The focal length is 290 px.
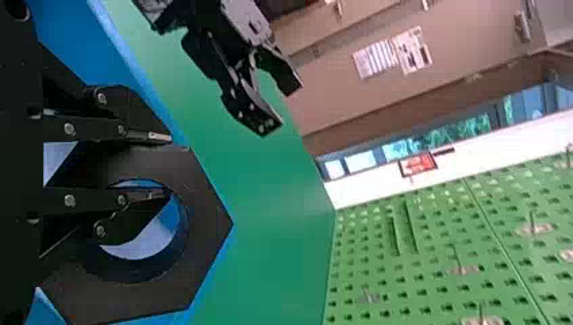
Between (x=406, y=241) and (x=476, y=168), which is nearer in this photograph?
(x=406, y=241)

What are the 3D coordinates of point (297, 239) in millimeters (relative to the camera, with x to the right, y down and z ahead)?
(28, 208, 823)

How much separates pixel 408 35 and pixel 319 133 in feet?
3.435

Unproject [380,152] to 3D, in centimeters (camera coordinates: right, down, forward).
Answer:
(108.0, -15.0, 340.7)

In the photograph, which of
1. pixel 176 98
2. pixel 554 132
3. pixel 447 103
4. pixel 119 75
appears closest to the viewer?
pixel 119 75

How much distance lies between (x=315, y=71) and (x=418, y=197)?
1.702 meters

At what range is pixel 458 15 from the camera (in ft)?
6.852

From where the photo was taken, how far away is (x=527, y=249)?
0.727 m

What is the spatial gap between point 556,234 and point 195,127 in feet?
2.975

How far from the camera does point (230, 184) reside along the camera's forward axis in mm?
603

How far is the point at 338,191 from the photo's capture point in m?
1.575

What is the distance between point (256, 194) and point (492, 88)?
7.505ft

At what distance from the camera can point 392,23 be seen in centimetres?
222.6

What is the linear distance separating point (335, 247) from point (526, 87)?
208.1 centimetres

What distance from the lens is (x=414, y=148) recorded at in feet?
10.827

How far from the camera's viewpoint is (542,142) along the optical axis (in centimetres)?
116.4

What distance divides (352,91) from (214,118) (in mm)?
2051

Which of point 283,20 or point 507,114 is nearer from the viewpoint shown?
point 283,20

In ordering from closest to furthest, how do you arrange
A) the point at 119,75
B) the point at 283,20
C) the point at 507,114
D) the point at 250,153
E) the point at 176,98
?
the point at 119,75, the point at 176,98, the point at 250,153, the point at 283,20, the point at 507,114

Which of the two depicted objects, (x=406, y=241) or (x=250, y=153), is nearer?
(x=250, y=153)

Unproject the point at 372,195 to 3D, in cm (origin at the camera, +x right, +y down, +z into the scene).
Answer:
(40.3, 14.5, 139.4)

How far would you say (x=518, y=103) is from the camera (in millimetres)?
2908

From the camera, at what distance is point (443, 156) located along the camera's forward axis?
55.57 inches
